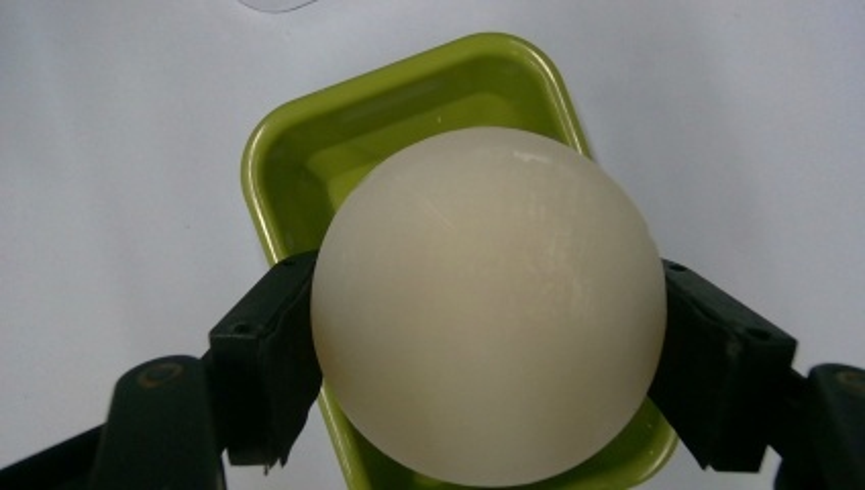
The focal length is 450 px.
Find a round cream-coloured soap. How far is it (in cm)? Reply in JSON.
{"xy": [490, 313], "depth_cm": 6.9}
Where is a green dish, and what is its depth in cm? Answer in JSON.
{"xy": [482, 82], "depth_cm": 13.3}
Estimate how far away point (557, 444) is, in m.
0.07
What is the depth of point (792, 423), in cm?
6.4
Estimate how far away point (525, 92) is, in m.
0.13
